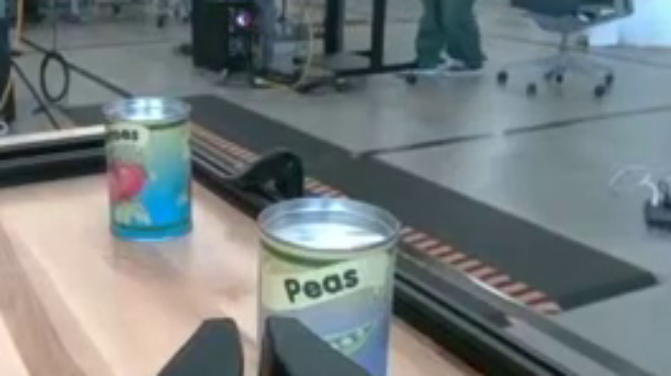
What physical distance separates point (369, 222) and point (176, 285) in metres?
0.20

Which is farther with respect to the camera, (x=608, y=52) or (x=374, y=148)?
(x=608, y=52)

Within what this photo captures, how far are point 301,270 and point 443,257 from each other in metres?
2.33

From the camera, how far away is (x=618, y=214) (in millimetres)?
3131

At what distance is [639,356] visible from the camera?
2.19 m

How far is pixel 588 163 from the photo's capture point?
3710 mm

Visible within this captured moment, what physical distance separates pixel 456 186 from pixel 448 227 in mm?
436

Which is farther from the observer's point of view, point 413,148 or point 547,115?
point 547,115

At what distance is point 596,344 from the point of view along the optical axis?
7.382ft

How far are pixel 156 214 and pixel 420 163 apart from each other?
117.21 inches

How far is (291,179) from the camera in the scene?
2.424 feet

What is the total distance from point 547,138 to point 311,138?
1.08 m

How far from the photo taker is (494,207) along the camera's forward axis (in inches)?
123.99

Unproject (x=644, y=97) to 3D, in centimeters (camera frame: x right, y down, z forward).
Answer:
(159.6, -47.1, 475.8)

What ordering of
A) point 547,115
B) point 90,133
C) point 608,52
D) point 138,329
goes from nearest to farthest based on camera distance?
point 138,329, point 90,133, point 547,115, point 608,52

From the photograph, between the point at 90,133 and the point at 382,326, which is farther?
the point at 90,133

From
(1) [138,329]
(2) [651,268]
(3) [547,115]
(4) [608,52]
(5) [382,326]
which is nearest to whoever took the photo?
(5) [382,326]

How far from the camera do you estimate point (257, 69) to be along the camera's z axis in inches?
195.09

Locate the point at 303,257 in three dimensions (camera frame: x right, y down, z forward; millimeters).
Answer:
(-16, 33, 386)

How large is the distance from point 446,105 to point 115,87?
1774 mm

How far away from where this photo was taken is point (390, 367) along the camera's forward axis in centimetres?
47.8

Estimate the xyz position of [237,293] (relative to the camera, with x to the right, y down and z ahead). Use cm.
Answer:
(-6.7, 7.1, 55.3)

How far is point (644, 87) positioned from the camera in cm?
496.3
